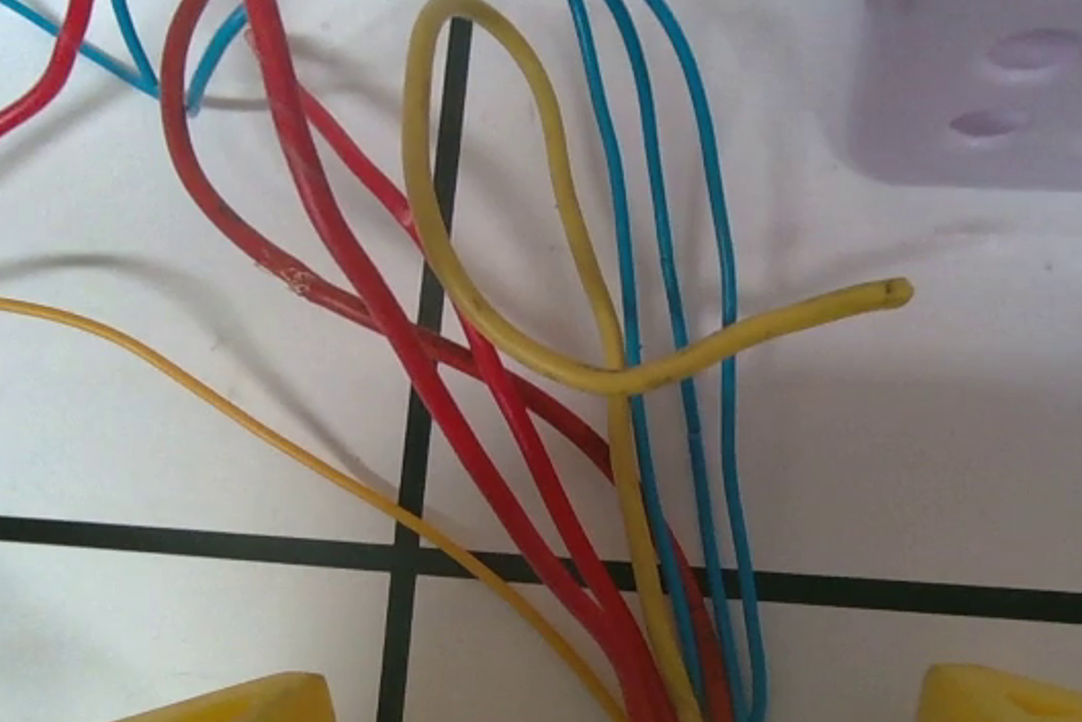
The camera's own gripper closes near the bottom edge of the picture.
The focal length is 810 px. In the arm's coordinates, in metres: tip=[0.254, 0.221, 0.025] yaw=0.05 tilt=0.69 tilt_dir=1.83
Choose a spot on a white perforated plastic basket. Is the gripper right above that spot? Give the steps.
White perforated plastic basket: at (1064, 52)
Spot straight below the gripper: (642, 695)
Gap right in the picture ≈ 0.047 m
Gap up in the picture ≈ 0.062 m
Picture right, in the arm's axes = (cos(yaw), sin(yaw)) = (cos(0.05), sin(0.05)) = (0.999, 0.050)
Picture up, in the arm's axes = (-sin(yaw), cos(yaw)) = (-0.050, 0.999)
Move = gap right × picture right + gap up × picture up = 0.047 × (0.999, 0.050) + 0.062 × (-0.050, 0.999) = (0.044, 0.064) m
New position = tip + move = (0.254, 0.221) + (0.044, 0.064) = (0.298, 0.285) m
Length of the move = √(0.044² + 0.064²) = 0.078 m
Lined up (within 0.02 m)? 0.078 ≥ 0.02, so no
